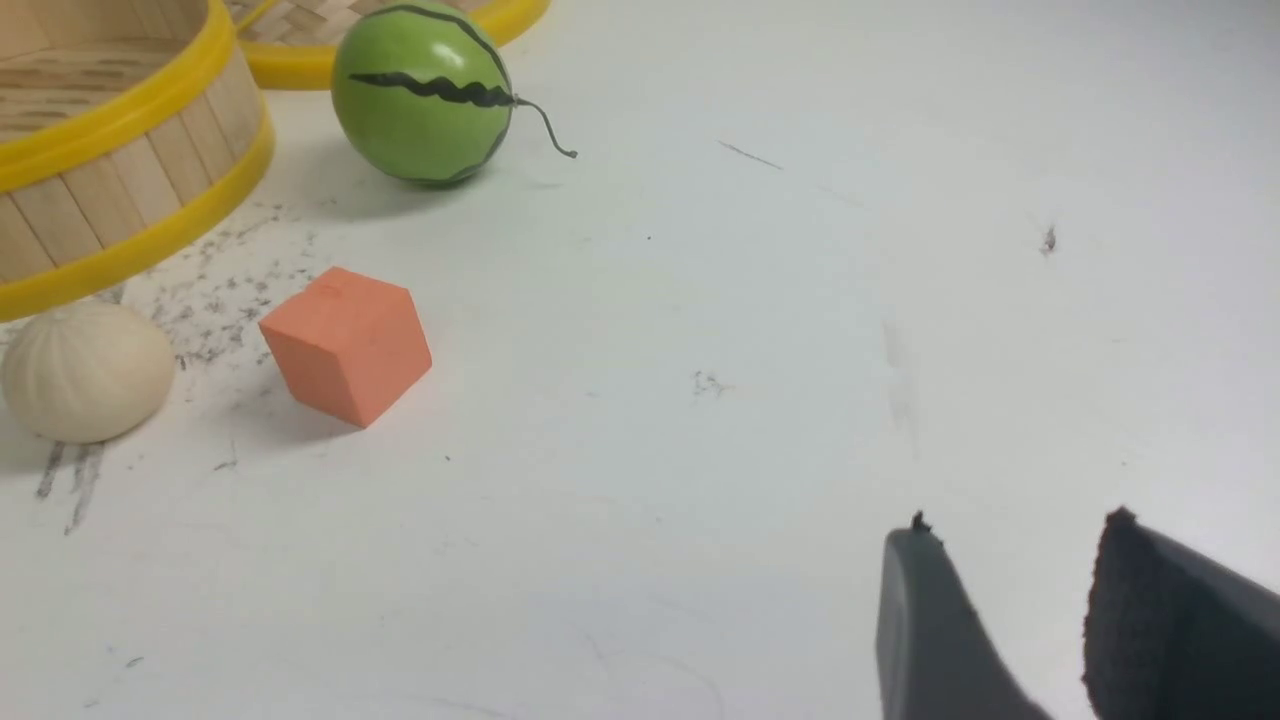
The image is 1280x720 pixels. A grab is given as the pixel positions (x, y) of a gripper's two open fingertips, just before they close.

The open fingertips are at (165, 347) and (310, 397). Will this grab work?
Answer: No

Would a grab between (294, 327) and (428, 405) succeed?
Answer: Yes

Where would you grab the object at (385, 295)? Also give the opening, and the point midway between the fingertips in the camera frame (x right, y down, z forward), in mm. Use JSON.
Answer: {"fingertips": [[265, 353], [432, 399]], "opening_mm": 72, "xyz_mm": [-110, 0, 318]}

